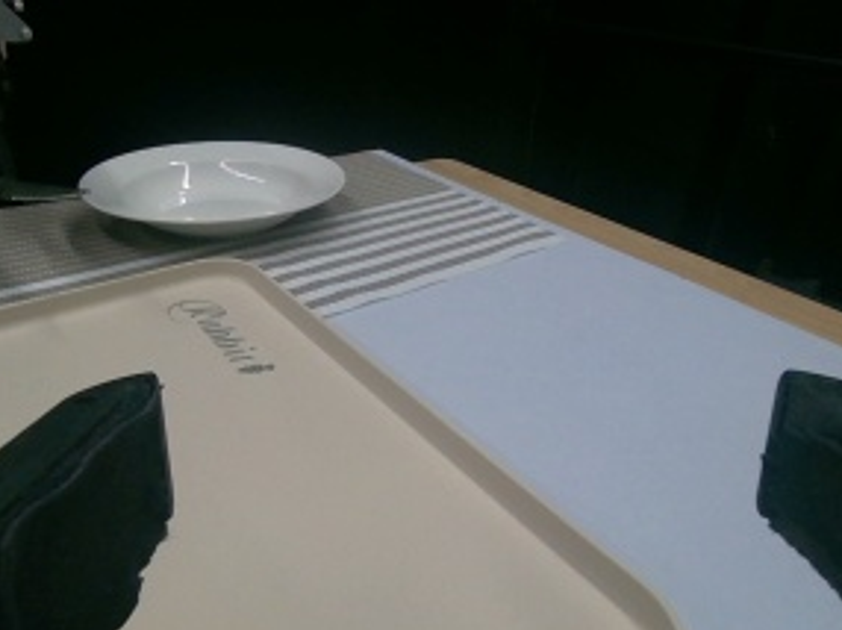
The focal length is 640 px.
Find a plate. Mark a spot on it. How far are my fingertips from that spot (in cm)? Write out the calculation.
Where the fingertips would meet: at (455, 390), depth ≈ 11.2 cm
Plate: at (195, 186), depth ≈ 57.4 cm
Forward = object depth - fingertip depth = 57.4 - 11.2 = 46.2 cm
Right of the fingertips ≈ -19.7 cm
Down from the fingertips ≈ -15.5 cm
Total distance = sqrt(forward^2 + right^2 + down^2) = sqrt(46.2^2 + (-19.7)^2 + (-15.5)^2) = 52.6 cm
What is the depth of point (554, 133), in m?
1.406
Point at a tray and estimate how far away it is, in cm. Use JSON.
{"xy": [369, 578], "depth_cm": 24.2}
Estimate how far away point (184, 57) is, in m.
0.796
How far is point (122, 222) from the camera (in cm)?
53.0
